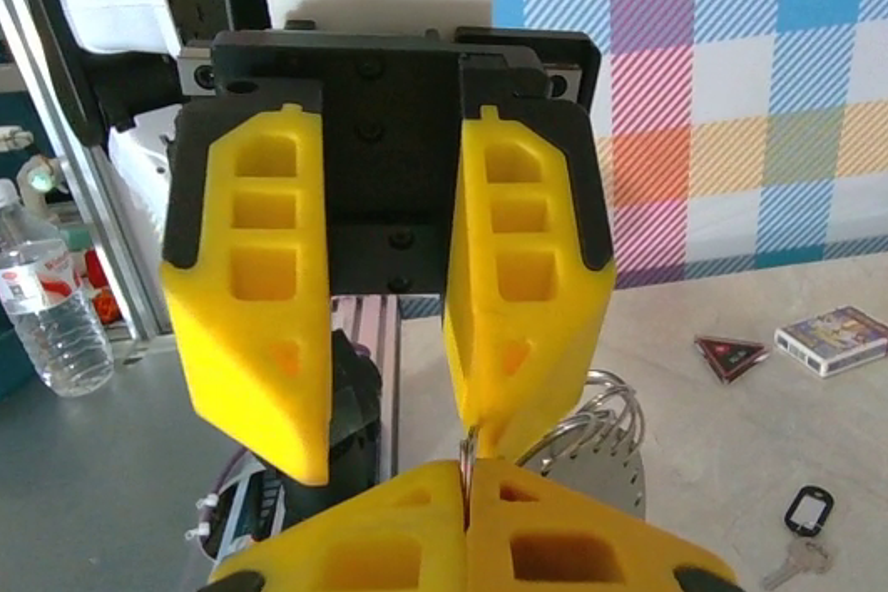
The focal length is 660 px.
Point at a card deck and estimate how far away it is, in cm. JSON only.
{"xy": [836, 338], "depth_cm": 58.7}
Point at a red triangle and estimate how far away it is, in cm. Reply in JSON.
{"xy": [731, 355], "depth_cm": 60.5}
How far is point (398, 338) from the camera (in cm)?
71.3
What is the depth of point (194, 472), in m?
0.56
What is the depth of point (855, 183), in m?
0.77
